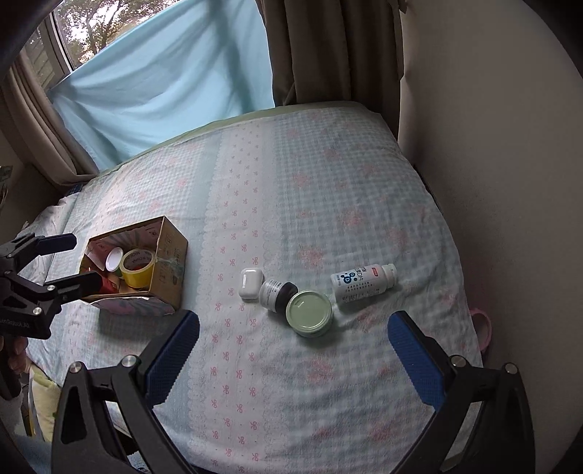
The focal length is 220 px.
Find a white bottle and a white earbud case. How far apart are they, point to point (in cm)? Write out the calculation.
White bottle: pixel (362, 282), depth ≈ 32.6 cm
White earbud case: pixel (251, 282), depth ≈ 39.3 cm
Gap across the image ≈ 18.0 cm
Depth gap = 39.3 - 32.6 = 6.7 cm
Total distance = sqrt(gap across the image^2 + depth gap^2) = sqrt(18.0^2 + 6.7^2) = 19.2 cm
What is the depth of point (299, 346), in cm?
33.2
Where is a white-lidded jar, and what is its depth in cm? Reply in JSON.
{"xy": [113, 258], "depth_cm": 43.6}
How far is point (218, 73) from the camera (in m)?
0.722
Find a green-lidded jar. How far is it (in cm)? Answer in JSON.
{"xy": [309, 312], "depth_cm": 32.5}
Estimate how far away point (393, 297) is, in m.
0.336
